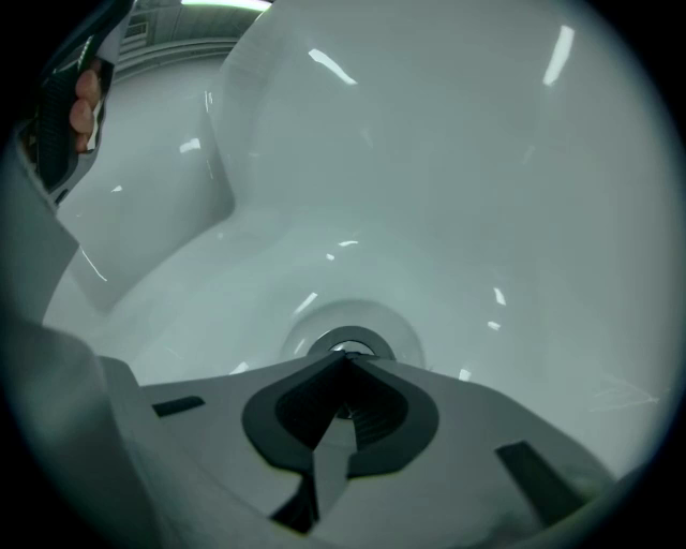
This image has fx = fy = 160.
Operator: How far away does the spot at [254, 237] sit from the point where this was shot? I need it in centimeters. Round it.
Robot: 50 centimeters
